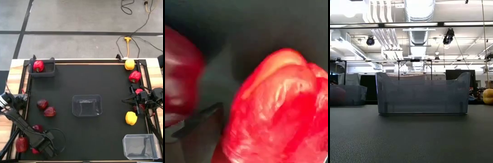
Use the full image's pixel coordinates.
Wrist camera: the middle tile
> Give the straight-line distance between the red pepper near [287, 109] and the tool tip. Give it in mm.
42
